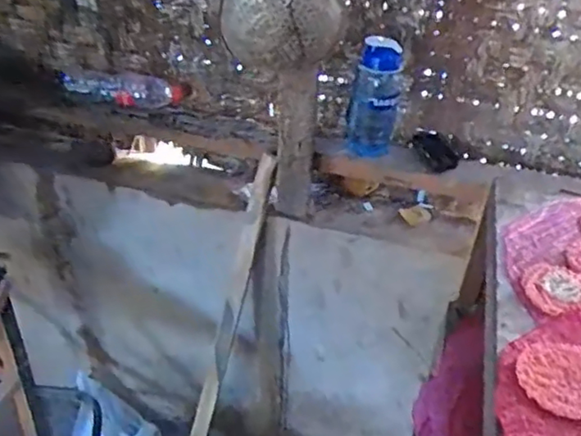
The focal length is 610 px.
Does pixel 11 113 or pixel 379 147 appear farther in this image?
pixel 11 113

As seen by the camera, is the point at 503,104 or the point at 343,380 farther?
the point at 343,380

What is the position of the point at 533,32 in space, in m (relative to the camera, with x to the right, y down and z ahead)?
(0.409, -0.312, 1.017)

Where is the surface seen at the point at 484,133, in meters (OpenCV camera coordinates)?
(0.356, -0.156, 1.111)

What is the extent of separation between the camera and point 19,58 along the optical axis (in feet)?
3.971

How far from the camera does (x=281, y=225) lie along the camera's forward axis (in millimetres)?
1133

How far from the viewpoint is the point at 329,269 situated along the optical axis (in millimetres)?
1168

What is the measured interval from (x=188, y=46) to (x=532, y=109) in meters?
0.644

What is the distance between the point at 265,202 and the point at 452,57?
0.424m

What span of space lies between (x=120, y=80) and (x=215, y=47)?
0.209m

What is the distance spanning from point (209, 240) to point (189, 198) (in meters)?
0.092

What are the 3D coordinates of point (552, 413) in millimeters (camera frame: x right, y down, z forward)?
(228, 170, 527)

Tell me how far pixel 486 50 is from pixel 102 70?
733 millimetres

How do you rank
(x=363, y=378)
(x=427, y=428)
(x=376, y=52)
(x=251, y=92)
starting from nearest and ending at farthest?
(x=427, y=428)
(x=376, y=52)
(x=251, y=92)
(x=363, y=378)

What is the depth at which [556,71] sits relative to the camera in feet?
3.421

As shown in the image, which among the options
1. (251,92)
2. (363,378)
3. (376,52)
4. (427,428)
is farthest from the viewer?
(363,378)

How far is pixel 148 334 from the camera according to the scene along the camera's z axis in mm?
1380

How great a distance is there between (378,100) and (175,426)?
962 millimetres

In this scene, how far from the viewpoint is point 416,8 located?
3.406 ft

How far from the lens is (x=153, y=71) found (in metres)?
1.192

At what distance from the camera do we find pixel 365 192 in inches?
47.03

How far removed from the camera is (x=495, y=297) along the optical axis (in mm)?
647

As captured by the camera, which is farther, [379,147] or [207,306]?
[207,306]
